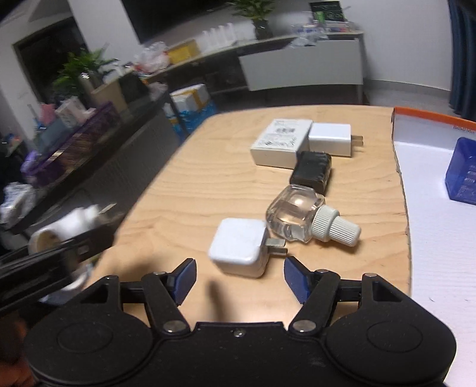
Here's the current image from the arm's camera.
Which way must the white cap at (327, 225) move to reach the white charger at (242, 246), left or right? left
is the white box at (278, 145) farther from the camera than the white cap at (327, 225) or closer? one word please farther
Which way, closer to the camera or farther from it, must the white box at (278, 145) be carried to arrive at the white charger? closer
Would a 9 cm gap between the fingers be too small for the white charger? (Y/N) N
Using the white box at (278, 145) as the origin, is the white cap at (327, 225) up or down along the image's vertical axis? down
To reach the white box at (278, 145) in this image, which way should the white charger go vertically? up
